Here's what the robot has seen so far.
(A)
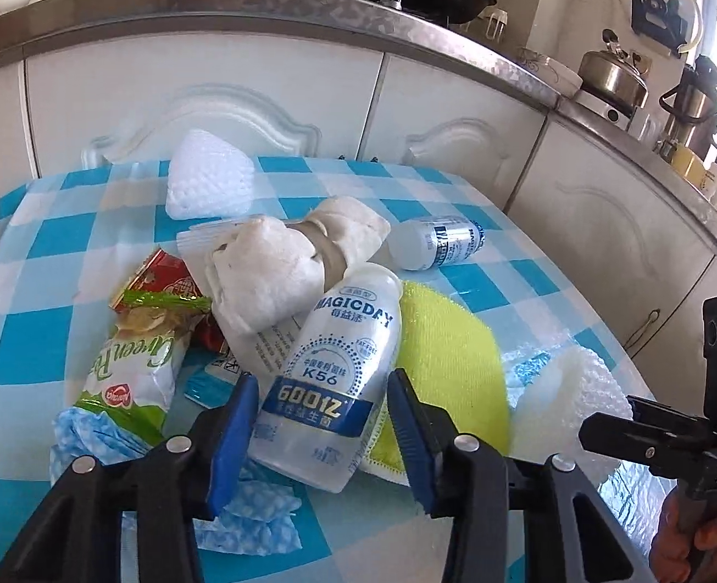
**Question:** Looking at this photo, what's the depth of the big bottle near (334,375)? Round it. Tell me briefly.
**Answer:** 0.11 meters.

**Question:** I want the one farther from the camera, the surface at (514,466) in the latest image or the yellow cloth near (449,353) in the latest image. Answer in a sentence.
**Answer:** The yellow cloth near (449,353) in the latest image is more distant.

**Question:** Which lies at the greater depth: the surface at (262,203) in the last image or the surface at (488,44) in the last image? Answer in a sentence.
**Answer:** The surface at (488,44) in the last image is deeper.

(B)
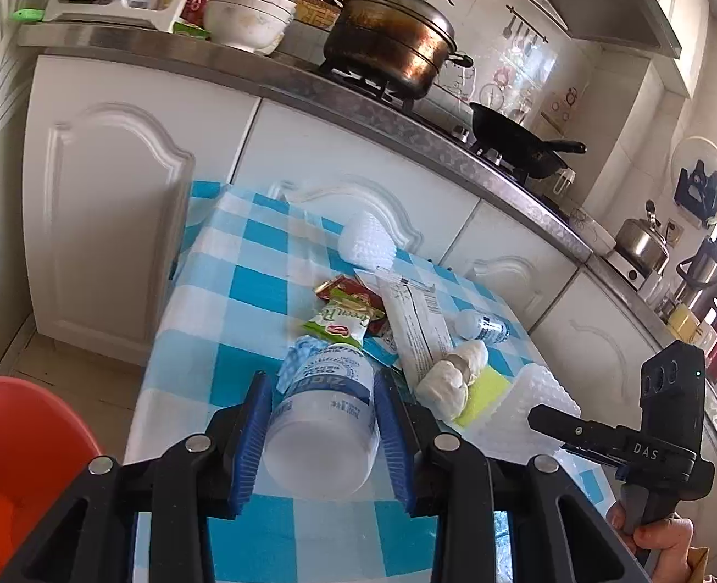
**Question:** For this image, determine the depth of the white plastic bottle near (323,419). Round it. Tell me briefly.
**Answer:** 0.10 meters from the camera.

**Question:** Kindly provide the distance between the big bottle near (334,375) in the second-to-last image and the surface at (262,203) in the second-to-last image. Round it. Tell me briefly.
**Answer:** About 0.22 meters, straight-line.

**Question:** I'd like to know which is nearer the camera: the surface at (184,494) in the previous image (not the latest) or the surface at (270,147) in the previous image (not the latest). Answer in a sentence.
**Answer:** The surface at (184,494) in the previous image (not the latest) is in front.

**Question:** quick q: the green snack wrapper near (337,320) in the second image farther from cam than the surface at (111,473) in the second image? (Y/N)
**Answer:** Y.

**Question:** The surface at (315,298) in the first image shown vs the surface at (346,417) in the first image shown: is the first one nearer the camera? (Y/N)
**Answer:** N.

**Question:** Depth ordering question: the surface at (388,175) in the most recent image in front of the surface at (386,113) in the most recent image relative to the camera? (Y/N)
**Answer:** N.

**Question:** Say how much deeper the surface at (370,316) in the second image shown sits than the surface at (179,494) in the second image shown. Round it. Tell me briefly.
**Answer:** by 0.27 meters

